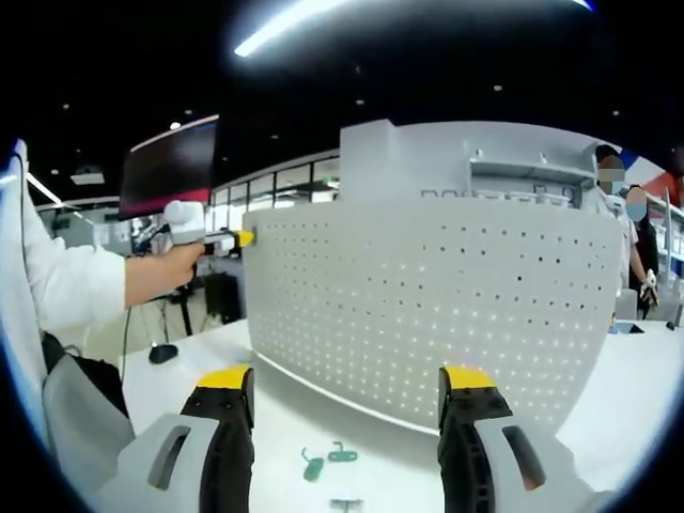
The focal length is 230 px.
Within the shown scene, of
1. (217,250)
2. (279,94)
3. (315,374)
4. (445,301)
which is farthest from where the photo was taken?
(279,94)

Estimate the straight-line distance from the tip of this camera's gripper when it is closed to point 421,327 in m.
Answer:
0.19

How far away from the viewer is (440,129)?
7.534ft

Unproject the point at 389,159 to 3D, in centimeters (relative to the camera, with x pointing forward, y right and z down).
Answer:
(254.1, 53.7, -128.8)

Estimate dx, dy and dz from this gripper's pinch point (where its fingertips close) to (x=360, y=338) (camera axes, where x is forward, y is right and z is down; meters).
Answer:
(0.218, 0.012, 0.061)

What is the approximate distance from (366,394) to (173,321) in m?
3.12

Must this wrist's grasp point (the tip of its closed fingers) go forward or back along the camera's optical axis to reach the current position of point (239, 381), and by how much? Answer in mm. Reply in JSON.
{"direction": "back", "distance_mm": 38}

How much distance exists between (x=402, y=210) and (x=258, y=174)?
5226 millimetres

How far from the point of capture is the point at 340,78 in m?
1.78

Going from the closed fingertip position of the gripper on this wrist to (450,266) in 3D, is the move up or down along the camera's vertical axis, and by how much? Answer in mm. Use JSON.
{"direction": "up", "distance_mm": 53}

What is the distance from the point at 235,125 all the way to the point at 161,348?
327.2 centimetres

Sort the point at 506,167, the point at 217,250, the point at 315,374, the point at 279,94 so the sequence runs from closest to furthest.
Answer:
the point at 217,250
the point at 315,374
the point at 506,167
the point at 279,94

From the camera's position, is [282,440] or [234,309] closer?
[282,440]

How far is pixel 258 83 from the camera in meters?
1.74

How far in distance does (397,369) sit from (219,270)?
302.4cm

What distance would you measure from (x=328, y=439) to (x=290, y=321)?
24.3cm

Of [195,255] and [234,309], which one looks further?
[234,309]

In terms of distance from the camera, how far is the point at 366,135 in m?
2.64

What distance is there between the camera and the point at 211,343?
56.4 centimetres

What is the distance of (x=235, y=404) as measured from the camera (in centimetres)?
7.1

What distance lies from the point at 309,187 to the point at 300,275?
4022 mm

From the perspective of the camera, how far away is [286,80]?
1764mm

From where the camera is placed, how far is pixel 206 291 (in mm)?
2499

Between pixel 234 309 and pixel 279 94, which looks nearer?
pixel 279 94

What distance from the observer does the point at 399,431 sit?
0.30 meters

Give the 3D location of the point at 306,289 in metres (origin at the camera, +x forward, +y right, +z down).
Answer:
(0.399, -0.071, 0.044)

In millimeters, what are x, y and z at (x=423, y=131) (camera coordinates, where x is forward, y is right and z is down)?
(2418, 996, -1695)
